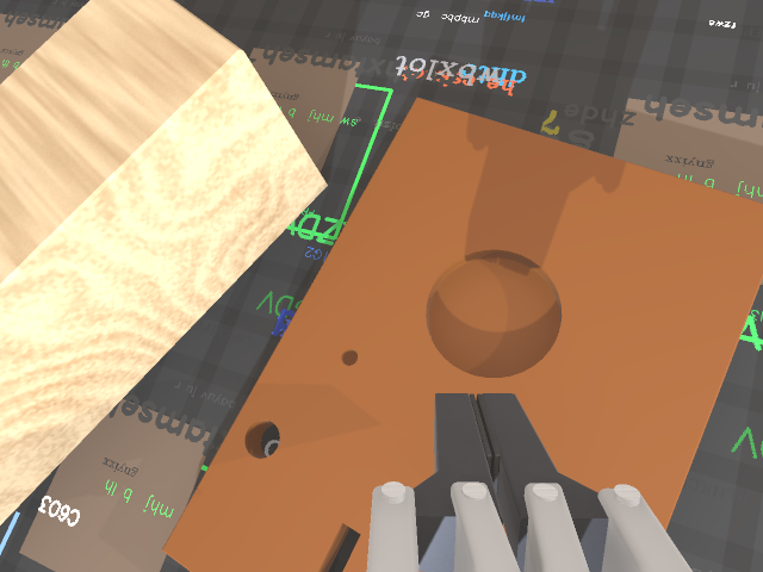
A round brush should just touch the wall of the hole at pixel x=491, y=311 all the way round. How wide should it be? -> 1.7 inches
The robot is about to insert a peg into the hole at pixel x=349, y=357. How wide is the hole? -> 0.2 inches
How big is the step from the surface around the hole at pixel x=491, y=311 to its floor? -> 0.3 inches
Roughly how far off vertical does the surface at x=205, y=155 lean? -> 0°
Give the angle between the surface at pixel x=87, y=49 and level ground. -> 0°
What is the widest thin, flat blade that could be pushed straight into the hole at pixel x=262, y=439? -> 0.5 inches
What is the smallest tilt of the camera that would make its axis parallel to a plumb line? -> 23°
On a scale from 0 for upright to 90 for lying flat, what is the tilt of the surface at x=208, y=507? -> 90°
